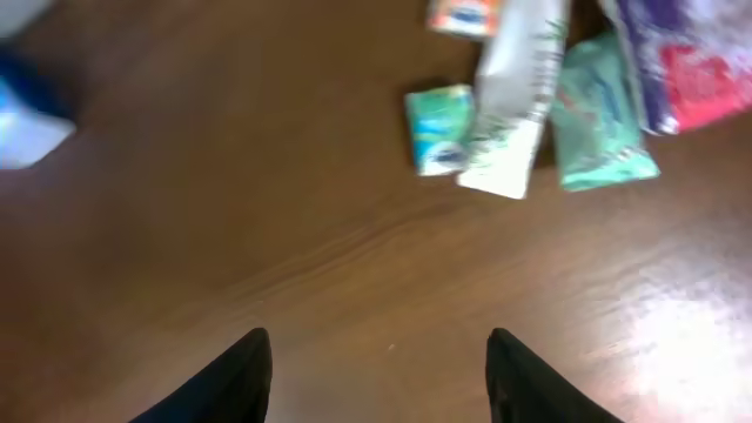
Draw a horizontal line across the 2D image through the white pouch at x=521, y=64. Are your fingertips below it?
yep
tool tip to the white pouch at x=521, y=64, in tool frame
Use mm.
right by 123 mm, up by 50 mm, forward by 271 mm
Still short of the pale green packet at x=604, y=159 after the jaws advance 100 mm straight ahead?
yep
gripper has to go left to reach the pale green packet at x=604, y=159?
nope
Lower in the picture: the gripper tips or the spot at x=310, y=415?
the spot at x=310, y=415
